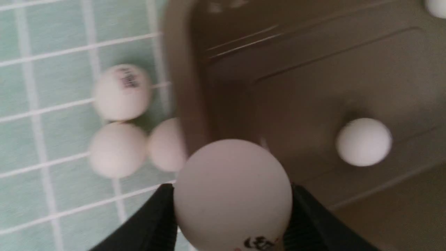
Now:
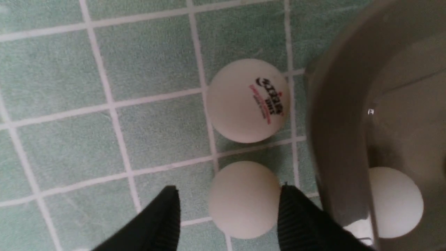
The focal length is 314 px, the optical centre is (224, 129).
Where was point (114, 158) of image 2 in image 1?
[33, 151]
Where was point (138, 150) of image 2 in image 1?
[51, 145]
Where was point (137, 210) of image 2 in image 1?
[51, 194]
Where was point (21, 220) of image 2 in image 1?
out of view
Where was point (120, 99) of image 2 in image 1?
[37, 108]
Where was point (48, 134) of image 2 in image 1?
out of view
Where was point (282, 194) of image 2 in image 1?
on the gripper
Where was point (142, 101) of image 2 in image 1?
[53, 108]
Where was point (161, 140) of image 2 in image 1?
[68, 136]
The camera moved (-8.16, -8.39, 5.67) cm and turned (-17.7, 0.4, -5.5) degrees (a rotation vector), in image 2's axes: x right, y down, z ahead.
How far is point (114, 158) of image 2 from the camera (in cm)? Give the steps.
Same point in image 1: (33, 151)
Lens distortion: small
With the camera's turn undone = (33, 151) rotated by (17.7, -0.4, 5.5) degrees = (26, 33)
Parallax in y = 33 - 158 = -125 px
Pixels from centre = 33 - 129 = -96 px
Depth = (focal length × move down - pixels from centre × move ahead) / parallax = (314 × (-8.39) - (-96) × 5.67) / (-125) = (-2634.46 - (-544.32)) / (-125) = -2090.14 / (-125) = 16.7 cm
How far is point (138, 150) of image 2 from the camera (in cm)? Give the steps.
Same point in image 1: (51, 145)
Lens distortion: small
With the camera's turn undone = (51, 145) rotated by (17.7, -0.4, 5.5) degrees = (45, 28)
Parallax in y = 28 - 150 = -122 px
Pixels from centre = 28 - 129 = -101 px
Depth = (focal length × move down - pixels from centre × move ahead) / parallax = (314 × (-8.39) - (-101) × 5.67) / (-122) = (-2634.46 - (-572.67)) / (-122) = -2061.79 / (-122) = 16.9 cm
